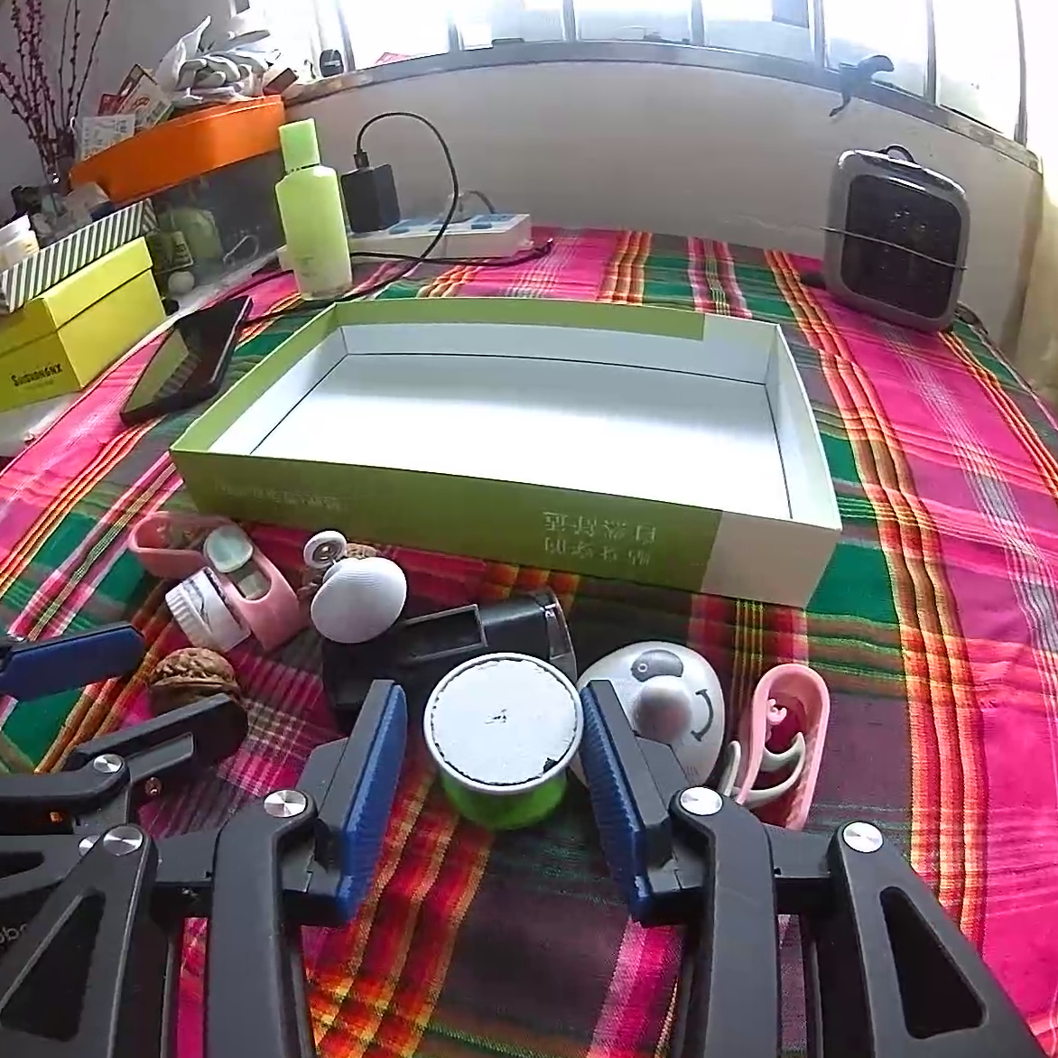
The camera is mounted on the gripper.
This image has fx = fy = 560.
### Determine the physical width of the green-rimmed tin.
Approximately 3.3 cm.

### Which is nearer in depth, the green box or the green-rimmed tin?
The green-rimmed tin.

